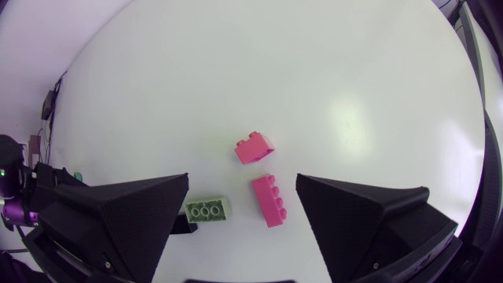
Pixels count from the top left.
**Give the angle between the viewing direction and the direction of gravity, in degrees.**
14

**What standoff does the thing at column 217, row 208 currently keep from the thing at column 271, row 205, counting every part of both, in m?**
0.043

